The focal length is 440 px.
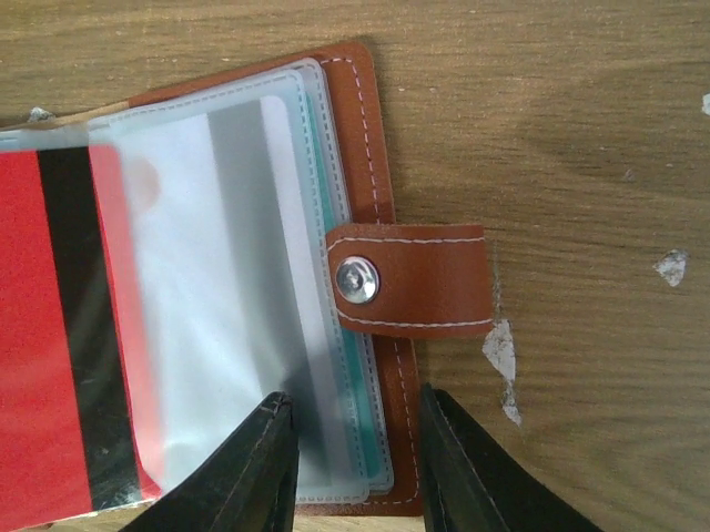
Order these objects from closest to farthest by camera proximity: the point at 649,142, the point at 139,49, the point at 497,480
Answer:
the point at 497,480, the point at 649,142, the point at 139,49

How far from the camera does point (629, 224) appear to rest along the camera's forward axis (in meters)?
0.09

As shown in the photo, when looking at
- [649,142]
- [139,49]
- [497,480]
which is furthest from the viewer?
[139,49]

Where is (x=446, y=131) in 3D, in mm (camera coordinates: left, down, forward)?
(-19, -29, 91)

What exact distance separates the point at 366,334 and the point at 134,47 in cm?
8.9

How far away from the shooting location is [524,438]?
0.09 metres

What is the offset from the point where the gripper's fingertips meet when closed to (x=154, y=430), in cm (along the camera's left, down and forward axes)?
(4.7, 0.5, 0.4)

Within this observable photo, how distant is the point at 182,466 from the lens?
0.10 meters

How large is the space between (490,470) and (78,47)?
0.13m

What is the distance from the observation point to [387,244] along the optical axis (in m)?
0.08

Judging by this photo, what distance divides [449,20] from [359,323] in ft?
0.21

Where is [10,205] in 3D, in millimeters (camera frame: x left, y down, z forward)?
(77, -14, 96)

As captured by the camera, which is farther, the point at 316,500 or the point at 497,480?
the point at 316,500

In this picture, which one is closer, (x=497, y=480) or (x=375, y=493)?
(x=497, y=480)

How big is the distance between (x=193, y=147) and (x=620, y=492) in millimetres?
115

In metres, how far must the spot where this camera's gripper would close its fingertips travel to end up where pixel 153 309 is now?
0.05

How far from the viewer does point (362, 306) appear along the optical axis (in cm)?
8.2

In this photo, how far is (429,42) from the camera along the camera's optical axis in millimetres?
90

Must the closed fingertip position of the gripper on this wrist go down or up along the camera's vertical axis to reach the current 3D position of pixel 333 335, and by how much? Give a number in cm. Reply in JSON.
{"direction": "up", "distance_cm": 1.9}

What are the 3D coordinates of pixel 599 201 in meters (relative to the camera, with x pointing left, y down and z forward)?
(-0.048, -0.013, 0.086)

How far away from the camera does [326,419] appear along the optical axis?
90 mm

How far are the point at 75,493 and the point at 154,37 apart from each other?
0.11 metres

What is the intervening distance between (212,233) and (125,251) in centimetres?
2.2

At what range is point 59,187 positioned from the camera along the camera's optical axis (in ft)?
0.31

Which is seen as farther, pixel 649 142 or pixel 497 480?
pixel 649 142

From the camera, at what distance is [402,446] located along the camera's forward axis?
0.293 ft

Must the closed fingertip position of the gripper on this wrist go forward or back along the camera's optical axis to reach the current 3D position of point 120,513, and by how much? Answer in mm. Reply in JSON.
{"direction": "forward", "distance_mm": 21}
